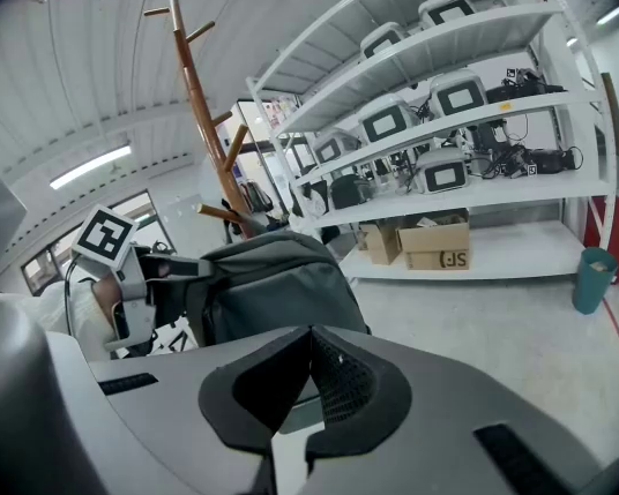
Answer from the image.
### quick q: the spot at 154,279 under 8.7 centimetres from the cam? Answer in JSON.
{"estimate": false}

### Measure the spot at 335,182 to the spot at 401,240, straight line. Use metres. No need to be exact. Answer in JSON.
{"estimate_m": 0.70}

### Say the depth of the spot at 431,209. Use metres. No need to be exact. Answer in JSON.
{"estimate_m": 0.80}

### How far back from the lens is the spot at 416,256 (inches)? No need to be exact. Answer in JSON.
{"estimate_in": 39}

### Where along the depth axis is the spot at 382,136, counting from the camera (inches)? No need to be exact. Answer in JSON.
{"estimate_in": 33}

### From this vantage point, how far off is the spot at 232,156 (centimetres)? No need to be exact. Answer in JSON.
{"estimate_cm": 29}

